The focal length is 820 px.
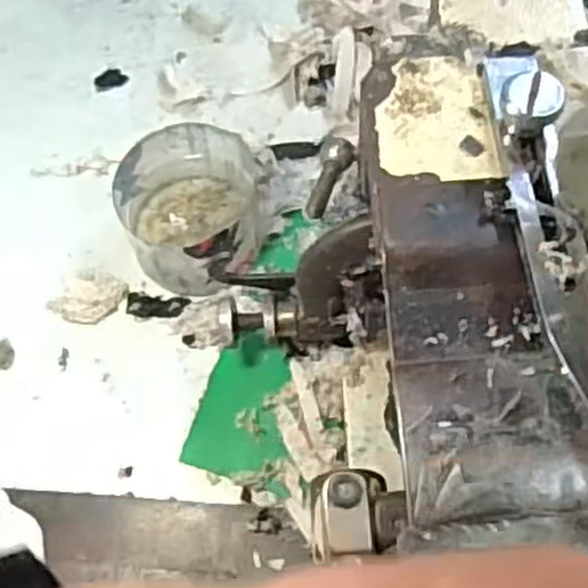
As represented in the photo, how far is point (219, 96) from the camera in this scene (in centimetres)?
47.8

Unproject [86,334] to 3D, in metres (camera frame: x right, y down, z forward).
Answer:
(-0.105, 0.021, 0.416)

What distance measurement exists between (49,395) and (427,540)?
0.781 ft

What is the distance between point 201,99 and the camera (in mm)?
478

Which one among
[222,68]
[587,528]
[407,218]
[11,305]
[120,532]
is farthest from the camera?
[222,68]

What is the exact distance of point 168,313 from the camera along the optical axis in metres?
0.421

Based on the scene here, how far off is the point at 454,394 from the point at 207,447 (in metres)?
0.174

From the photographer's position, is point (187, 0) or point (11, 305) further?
point (187, 0)

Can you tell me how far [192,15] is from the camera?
51.0 cm

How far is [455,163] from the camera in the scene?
0.284 metres

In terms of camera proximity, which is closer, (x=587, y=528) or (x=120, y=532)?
(x=587, y=528)

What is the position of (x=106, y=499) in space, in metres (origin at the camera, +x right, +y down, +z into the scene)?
(-0.087, 0.096, 0.376)

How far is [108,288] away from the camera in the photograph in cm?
42.5

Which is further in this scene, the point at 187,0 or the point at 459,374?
the point at 187,0

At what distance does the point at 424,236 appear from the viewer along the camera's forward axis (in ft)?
0.891

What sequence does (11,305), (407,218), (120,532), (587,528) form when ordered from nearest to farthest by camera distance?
(587,528), (407,218), (120,532), (11,305)

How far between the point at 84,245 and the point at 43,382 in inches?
3.06

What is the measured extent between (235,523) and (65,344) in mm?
126

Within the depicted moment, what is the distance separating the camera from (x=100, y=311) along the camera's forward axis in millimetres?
419

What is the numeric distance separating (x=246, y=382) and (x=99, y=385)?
2.89 inches

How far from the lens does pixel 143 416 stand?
0.398m

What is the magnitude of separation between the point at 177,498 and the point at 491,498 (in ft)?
0.618

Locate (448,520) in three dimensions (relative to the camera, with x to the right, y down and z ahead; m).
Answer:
(0.044, 0.065, 0.229)
